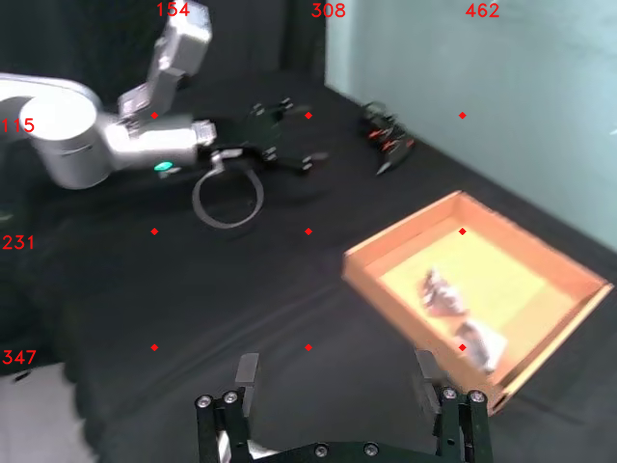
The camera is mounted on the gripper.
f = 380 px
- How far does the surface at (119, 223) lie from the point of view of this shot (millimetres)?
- Roughly 481 millimeters
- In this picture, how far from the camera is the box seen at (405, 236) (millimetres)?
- Roughly 473 millimeters
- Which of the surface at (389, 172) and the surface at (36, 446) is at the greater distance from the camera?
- The surface at (36, 446)
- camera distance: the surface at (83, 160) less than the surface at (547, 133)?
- Yes
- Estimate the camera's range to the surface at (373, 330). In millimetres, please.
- Roughly 388 millimeters
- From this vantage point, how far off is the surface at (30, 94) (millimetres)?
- Roughly 347 millimeters
